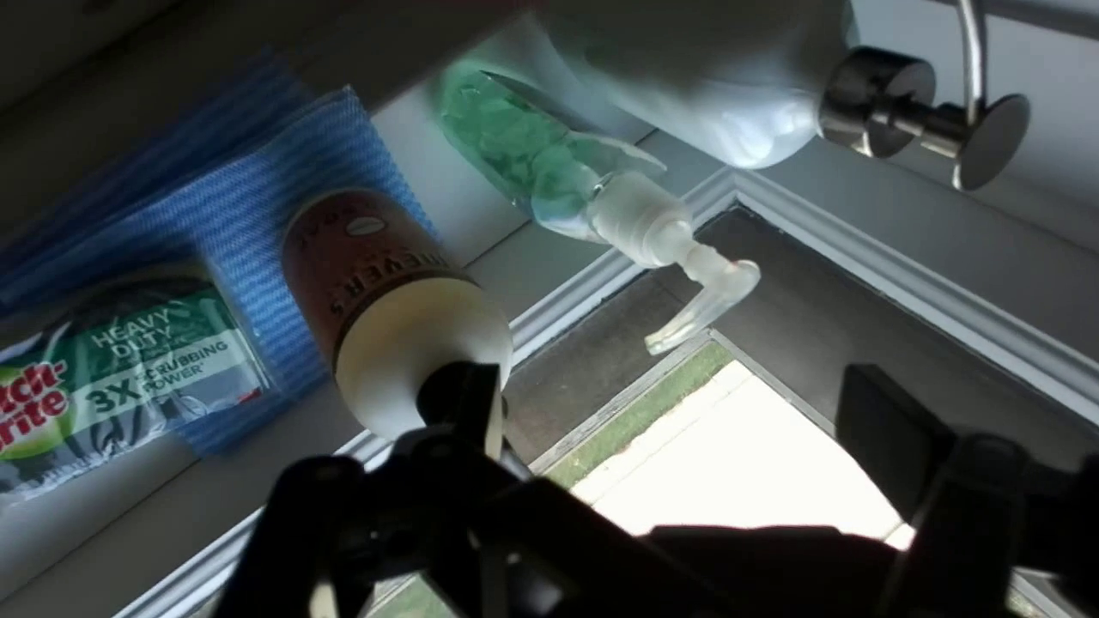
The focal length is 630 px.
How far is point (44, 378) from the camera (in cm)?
25.3
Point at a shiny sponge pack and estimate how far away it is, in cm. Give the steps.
Pixel: (147, 370)
Edge pixels: (75, 293), (139, 446)
Span in the image = √((139 − 75)² + (446 − 293)²) = 166 px
Actual span ≈ 7.4 cm
Depth = focal length × actual span ÷ span in the image = 630 × 7.4 ÷ 166 = 28.1 cm
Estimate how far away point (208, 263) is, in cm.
27.9
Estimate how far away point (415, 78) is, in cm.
28.8
